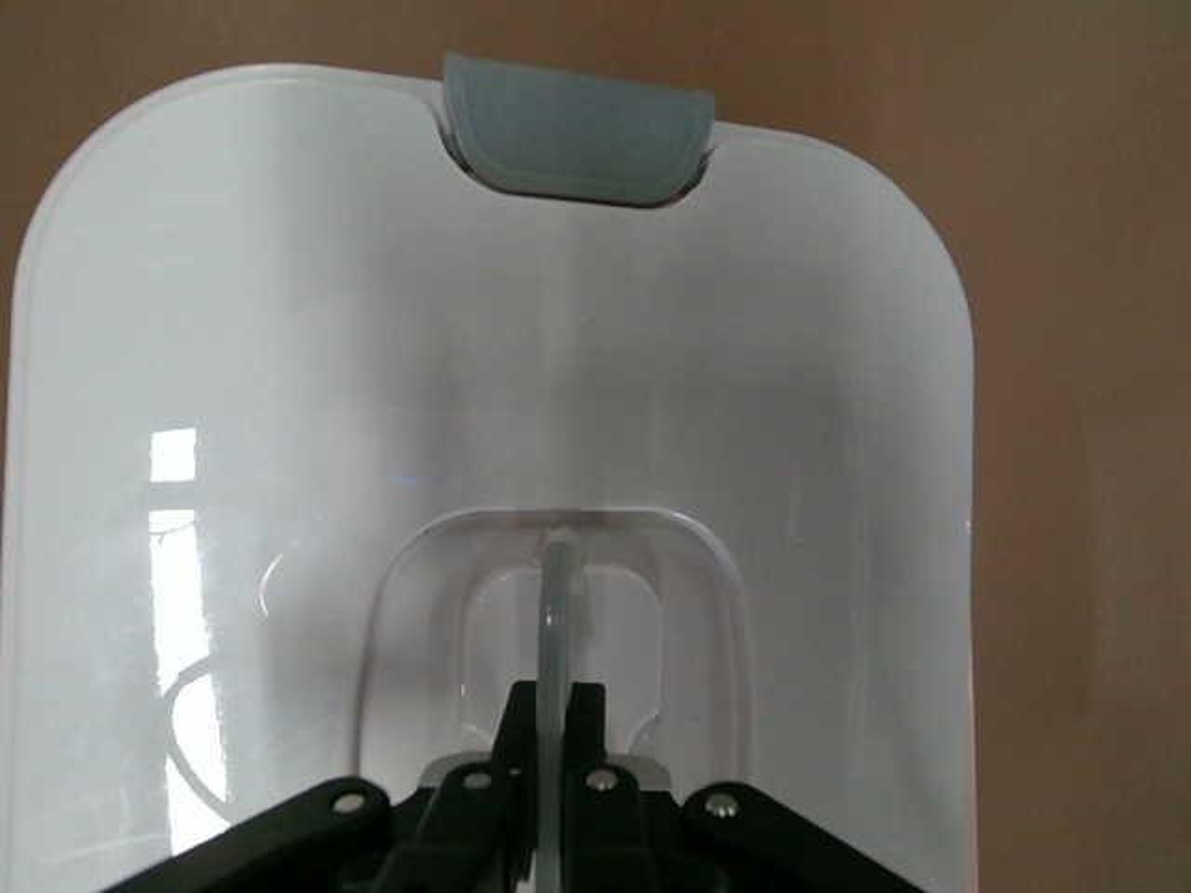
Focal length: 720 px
The segment joining the thin upright handle near x=555, y=577 and the grey clip near x=577, y=134 has a length of 4.7 in.
Lengthwise, the grey clip comes in at around 2.7 in.
The distance from the camera to the thin upright handle is 7.2 in.
